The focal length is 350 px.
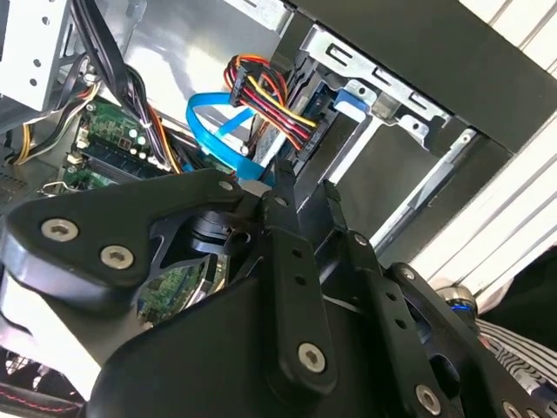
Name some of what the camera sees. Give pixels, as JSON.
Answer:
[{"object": "red-and-yellow power cable", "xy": [269, 97]}]

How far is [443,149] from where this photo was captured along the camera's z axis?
0.178 meters

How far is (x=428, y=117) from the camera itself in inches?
6.71

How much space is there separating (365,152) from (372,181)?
0.157 ft

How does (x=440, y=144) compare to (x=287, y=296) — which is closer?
(x=287, y=296)

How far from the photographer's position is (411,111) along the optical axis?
0.588 ft

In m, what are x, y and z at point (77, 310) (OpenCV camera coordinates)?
(-0.040, 0.021, 0.067)

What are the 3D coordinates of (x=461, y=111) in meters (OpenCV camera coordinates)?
(0.088, -0.045, 0.164)

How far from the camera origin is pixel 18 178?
12.61 inches

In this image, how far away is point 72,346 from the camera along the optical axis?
0.064m

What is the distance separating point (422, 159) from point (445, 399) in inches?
6.46

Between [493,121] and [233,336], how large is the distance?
0.536 ft

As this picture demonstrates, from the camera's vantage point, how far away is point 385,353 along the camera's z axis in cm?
7.7

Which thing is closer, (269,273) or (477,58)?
(269,273)

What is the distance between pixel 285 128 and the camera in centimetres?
18.4

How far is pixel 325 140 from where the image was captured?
0.193 metres
